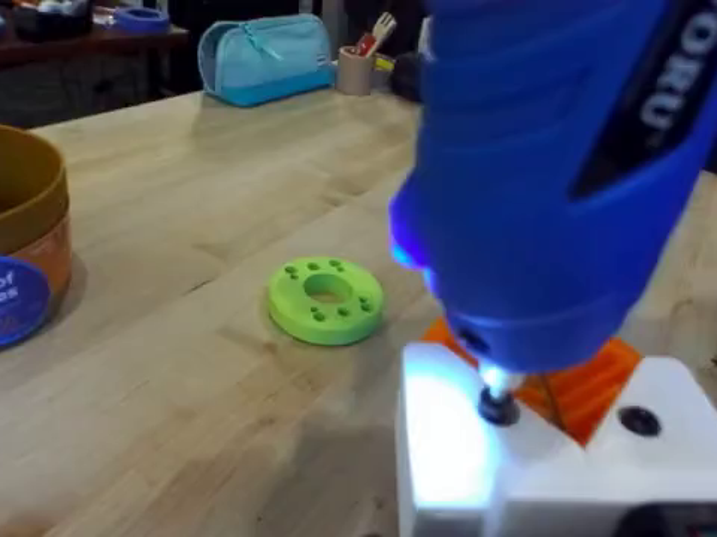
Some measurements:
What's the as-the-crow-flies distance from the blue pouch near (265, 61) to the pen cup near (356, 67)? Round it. 6 inches
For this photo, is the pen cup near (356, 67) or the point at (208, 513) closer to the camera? the point at (208, 513)
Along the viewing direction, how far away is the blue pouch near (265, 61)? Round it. 29 inches
